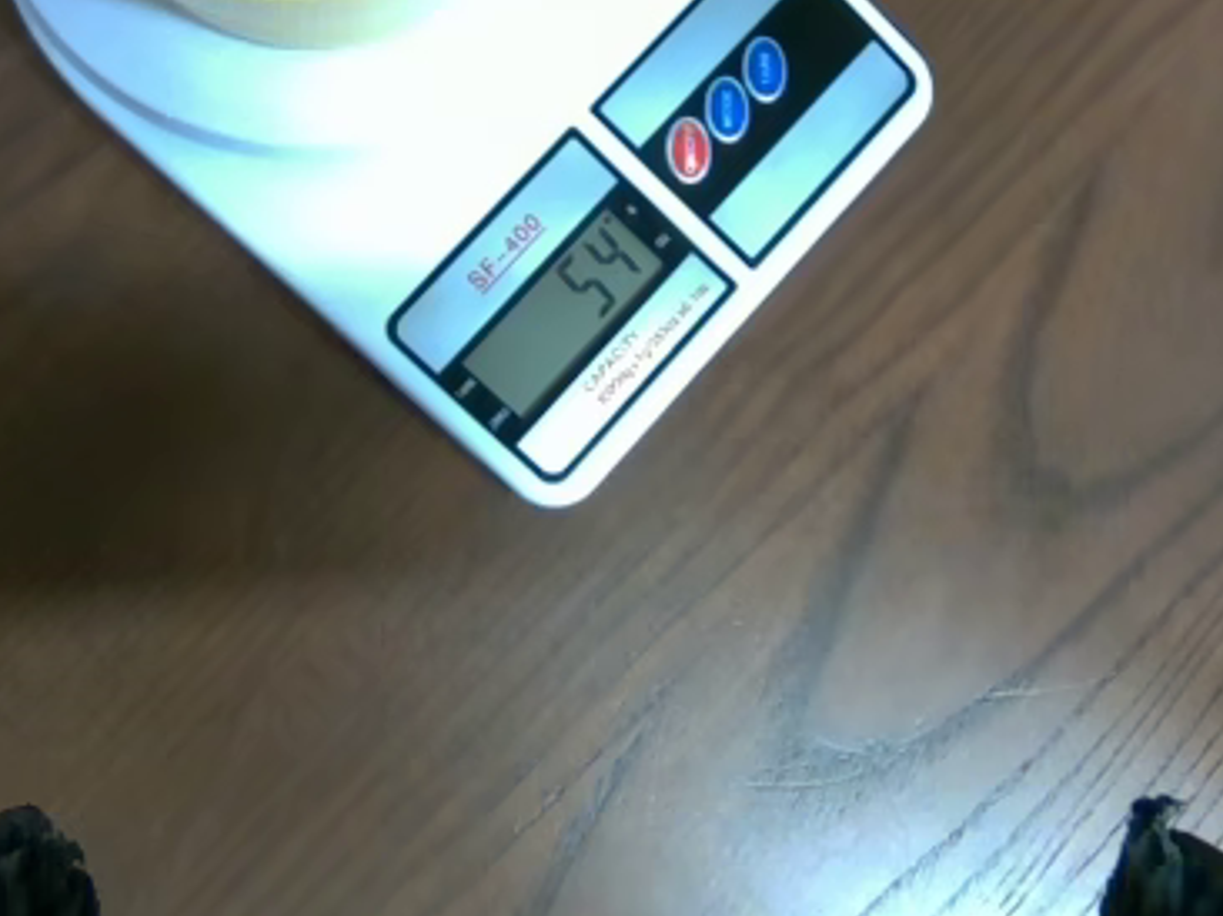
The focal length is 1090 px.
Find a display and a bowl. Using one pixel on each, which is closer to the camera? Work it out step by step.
Display: pixel (576, 302), depth ≈ 26.2 cm
Bowl: pixel (309, 18), depth ≈ 21.5 cm
Depths: 21.5 < 26.2
Answer: bowl
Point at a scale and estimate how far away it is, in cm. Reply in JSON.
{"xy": [539, 182], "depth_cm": 26.0}
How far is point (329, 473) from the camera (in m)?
0.271
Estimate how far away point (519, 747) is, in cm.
26.9
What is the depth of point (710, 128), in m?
0.267
